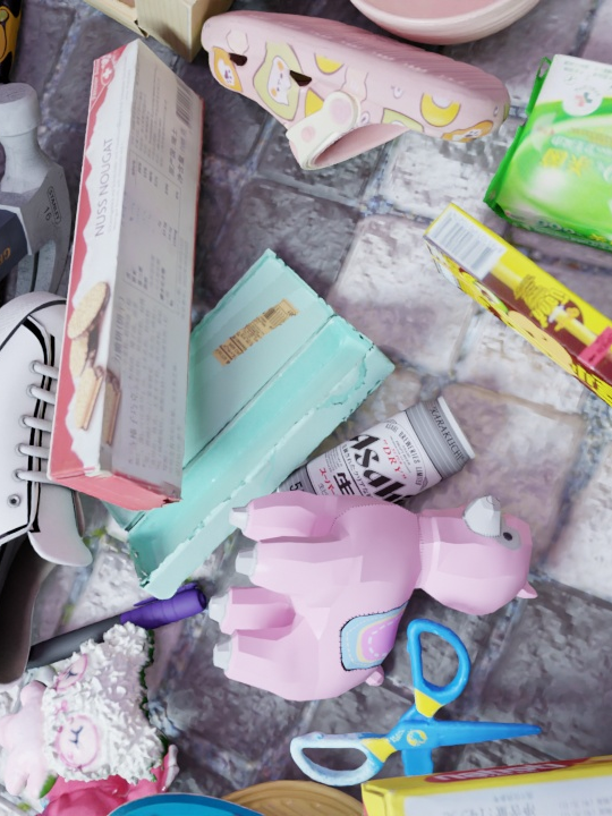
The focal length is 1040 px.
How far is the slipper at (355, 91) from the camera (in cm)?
60.8
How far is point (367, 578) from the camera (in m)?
0.504
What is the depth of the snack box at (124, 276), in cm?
60.7
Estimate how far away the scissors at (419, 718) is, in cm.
52.3
